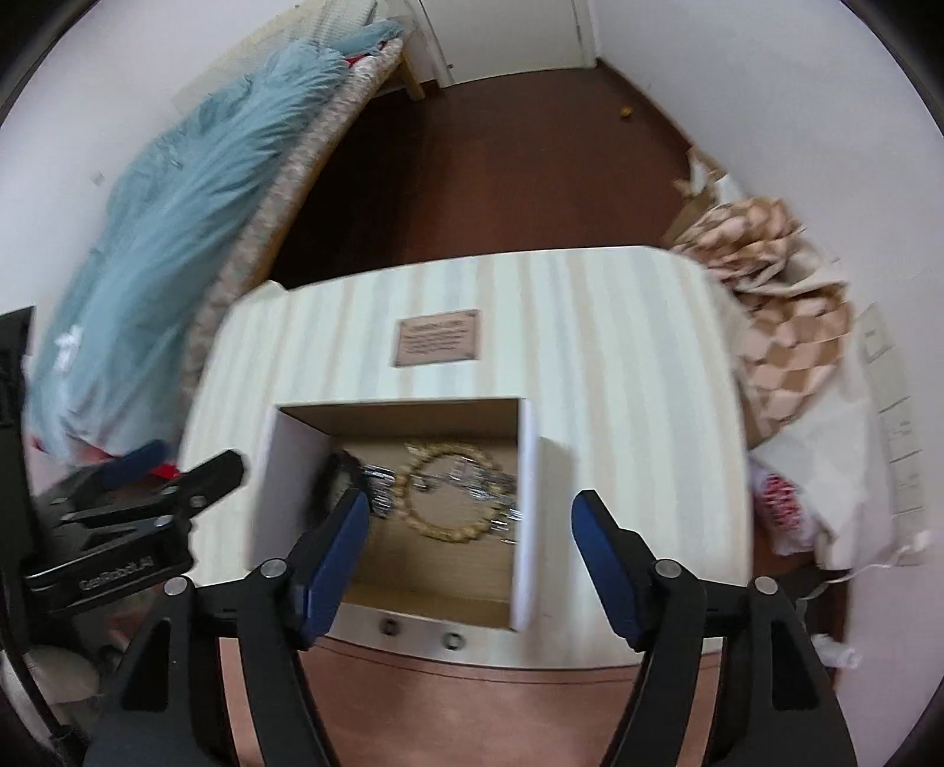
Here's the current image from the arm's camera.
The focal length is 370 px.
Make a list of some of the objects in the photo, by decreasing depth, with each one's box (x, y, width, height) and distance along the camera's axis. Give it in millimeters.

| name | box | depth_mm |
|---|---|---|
| brown rectangular tag | [393, 310, 87, 57] | 302 |
| black hair tie | [306, 450, 67, 78] | 275 |
| beige beaded bracelet | [392, 442, 113, 101] | 260 |
| silver chain jewelry | [363, 456, 159, 89] | 246 |
| small metal ring | [379, 617, 22, 20] | 226 |
| open cardboard box | [245, 399, 293, 232] | 223 |
| small metal ring | [442, 632, 24, 19] | 212 |

